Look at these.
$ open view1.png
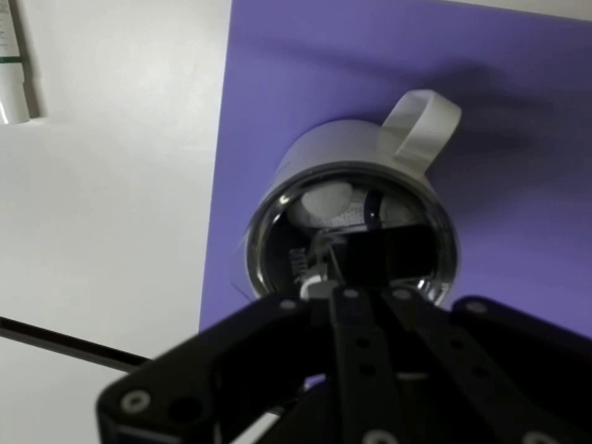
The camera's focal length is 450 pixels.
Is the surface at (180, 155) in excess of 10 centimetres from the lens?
yes
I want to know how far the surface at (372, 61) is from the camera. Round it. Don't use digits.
twenty-five centimetres
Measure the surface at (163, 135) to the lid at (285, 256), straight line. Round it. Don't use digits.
thirteen centimetres
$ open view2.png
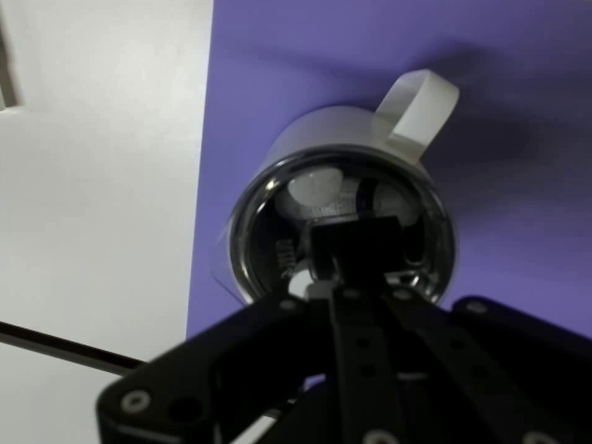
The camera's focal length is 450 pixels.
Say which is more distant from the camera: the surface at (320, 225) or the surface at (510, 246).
the surface at (510, 246)
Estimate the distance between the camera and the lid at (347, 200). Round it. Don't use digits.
seventeen centimetres
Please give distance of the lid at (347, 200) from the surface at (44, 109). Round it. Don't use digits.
twenty centimetres
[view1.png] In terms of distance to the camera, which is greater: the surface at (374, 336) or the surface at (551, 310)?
the surface at (551, 310)
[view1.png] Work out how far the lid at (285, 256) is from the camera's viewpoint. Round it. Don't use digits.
nineteen centimetres
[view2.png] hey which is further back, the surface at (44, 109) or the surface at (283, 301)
the surface at (44, 109)
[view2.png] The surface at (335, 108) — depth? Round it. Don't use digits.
twenty-four centimetres
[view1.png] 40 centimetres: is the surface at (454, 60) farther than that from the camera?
no
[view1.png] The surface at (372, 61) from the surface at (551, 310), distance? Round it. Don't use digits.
nineteen centimetres
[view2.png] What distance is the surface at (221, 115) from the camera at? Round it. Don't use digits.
twenty-five centimetres
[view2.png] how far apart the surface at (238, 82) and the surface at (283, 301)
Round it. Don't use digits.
sixteen centimetres
